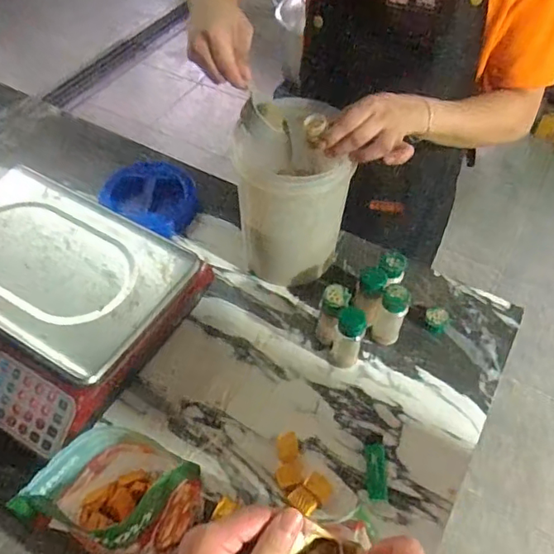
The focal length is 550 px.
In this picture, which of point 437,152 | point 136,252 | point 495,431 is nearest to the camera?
point 136,252

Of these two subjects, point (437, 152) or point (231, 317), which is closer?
point (231, 317)

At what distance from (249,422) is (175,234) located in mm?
381

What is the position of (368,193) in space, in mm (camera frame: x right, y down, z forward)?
(164, -151, 986)

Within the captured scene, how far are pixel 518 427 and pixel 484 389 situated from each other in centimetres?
105.6

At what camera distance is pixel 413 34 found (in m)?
0.788

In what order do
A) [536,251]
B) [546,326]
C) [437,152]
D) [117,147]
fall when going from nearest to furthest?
[437,152], [117,147], [546,326], [536,251]

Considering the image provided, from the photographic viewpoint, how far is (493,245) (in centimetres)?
242.0

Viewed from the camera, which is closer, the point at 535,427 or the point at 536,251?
the point at 535,427

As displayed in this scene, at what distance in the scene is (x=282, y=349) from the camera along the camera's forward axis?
30.75 inches

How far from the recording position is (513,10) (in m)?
0.769

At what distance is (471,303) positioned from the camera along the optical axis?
851 millimetres

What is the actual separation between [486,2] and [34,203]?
703mm

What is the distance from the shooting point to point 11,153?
1085 mm

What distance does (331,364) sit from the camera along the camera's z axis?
0.769 metres

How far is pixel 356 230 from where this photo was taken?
1.004 m

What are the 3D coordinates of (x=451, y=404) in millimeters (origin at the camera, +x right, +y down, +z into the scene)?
(235, 172, 737)

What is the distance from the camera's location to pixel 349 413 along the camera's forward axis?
0.726 meters

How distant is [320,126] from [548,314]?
1.717 metres

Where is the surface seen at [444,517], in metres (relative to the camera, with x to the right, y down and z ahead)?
(0.197, 0.282, 0.643)

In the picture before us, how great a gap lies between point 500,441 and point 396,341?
1044mm

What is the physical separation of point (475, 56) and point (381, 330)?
42.3 cm

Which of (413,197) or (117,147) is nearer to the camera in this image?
(413,197)
